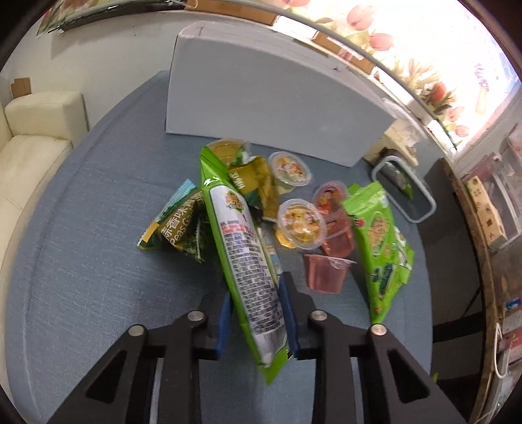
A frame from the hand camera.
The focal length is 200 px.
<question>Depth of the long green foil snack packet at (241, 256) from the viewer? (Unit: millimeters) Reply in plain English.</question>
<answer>Roughly 109 millimeters from the viewpoint.</answer>
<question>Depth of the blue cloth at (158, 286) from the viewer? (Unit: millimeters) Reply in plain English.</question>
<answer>Roughly 133 millimeters from the viewpoint.</answer>
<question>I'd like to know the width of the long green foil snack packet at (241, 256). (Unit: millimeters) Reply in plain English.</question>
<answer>I'd estimate 26 millimeters.</answer>
